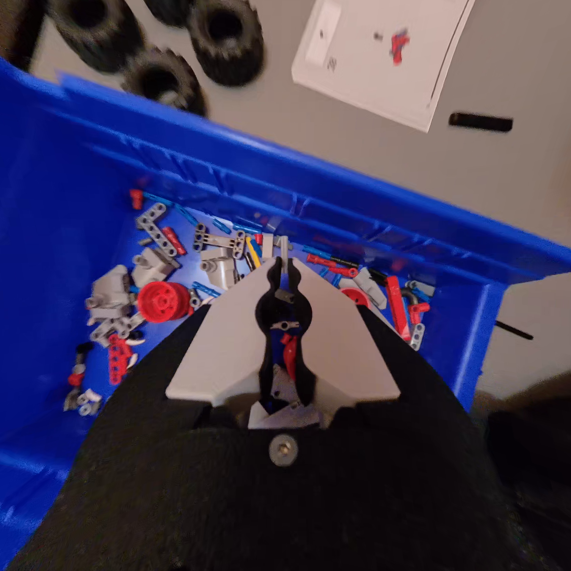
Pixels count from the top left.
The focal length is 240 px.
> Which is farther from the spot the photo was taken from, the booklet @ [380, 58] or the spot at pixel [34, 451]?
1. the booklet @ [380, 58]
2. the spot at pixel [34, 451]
1.
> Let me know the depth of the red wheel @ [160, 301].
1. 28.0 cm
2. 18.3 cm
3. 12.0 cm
2.
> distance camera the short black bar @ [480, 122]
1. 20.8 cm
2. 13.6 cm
1.
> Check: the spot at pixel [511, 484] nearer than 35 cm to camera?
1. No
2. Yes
2.
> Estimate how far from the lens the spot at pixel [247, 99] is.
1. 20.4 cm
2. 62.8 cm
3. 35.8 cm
1.
